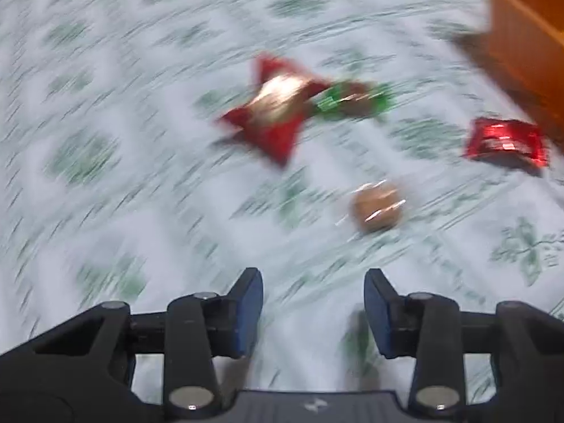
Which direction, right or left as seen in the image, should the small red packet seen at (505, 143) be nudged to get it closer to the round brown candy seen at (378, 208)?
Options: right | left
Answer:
left
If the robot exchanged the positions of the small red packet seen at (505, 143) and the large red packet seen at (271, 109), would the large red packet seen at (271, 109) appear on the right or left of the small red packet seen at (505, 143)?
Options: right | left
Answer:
right
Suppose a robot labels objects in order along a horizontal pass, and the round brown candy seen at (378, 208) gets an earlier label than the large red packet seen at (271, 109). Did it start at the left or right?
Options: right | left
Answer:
right
